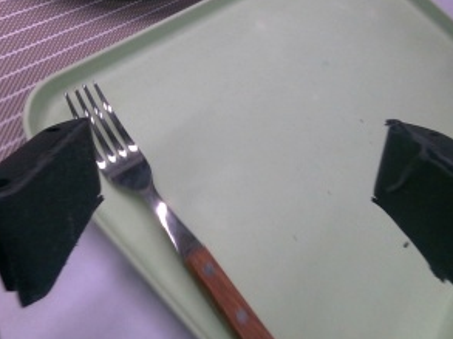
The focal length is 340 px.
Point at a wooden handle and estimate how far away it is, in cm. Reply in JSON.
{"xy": [254, 336], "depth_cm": 15.9}
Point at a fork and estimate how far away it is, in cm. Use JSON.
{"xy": [124, 167], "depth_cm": 18.1}
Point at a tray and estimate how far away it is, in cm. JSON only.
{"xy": [257, 87], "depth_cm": 23.5}
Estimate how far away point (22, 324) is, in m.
0.14
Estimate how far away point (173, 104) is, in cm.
20.9
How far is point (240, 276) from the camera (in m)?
0.18
